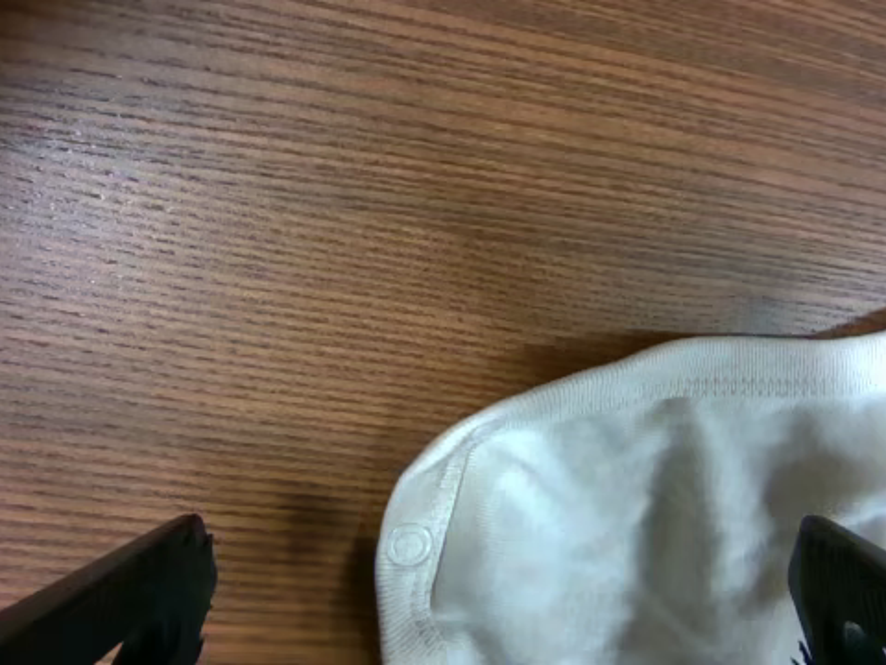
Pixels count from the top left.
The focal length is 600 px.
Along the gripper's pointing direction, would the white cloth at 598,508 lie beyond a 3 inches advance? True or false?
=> false
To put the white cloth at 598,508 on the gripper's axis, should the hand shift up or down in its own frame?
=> down
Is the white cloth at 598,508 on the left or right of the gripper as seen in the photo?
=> right
